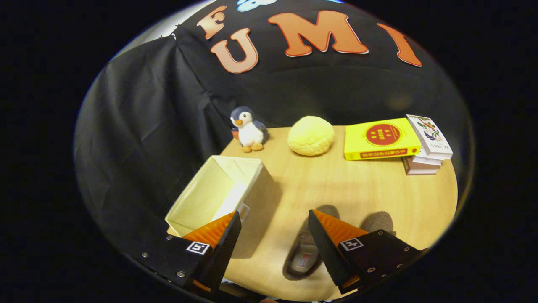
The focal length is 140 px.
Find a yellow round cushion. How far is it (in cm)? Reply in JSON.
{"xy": [311, 135], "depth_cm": 42.0}
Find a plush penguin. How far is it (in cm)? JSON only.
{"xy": [249, 129], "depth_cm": 56.8}
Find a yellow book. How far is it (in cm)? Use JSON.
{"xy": [380, 139], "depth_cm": 34.1}
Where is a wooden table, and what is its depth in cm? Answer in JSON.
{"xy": [336, 189], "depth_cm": 35.5}
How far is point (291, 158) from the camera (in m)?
0.514
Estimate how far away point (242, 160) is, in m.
0.326
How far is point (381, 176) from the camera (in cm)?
31.8
